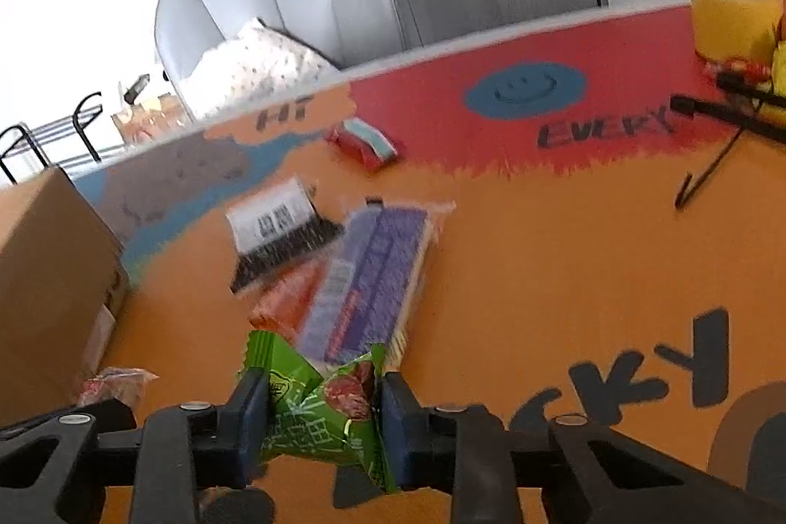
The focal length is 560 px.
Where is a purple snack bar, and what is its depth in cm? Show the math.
Location: (355, 310)
Endpoints: (327, 268), (405, 299)
Apparent size = √((405 - 327)² + (299 - 268)²) = 84 px
True size ≈ 3.9 cm
Depth = focal length · true size / apparent size = 560 · 3.9 / 84 = 26.0 cm
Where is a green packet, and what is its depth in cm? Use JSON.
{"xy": [321, 418], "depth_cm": 12.1}
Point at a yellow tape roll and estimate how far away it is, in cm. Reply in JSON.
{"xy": [737, 13], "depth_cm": 28.6}
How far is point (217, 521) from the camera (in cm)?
21.1
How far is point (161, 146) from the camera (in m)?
0.556
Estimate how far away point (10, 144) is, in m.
2.217
